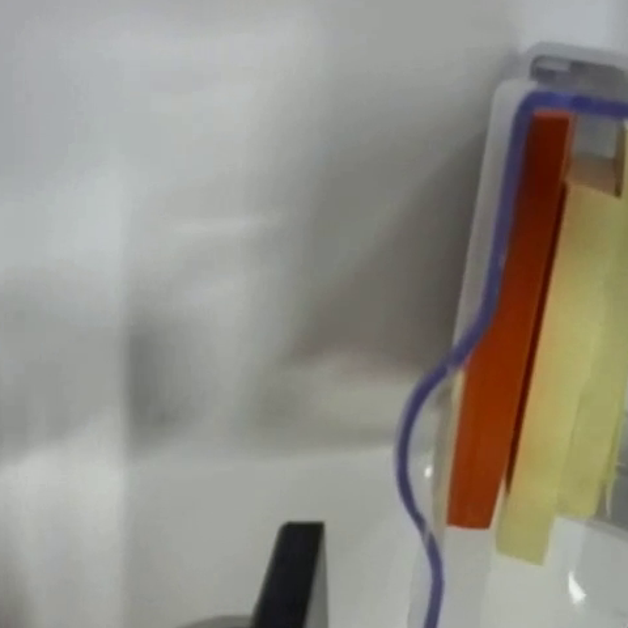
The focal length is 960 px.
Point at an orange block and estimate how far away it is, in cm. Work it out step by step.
Location: (497, 368)
Edge pixels: (466, 528), (550, 112)
Apparent size = √((550 − 466)² + (528 − 112)²) = 424 px
Physical size ≈ 8.2 cm
Depth = focal length × physical size ÷ apparent size = 960 × 8.2 ÷ 424 = 18.6 cm
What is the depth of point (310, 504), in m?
0.230
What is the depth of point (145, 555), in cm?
18.5
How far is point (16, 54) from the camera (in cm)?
12.7
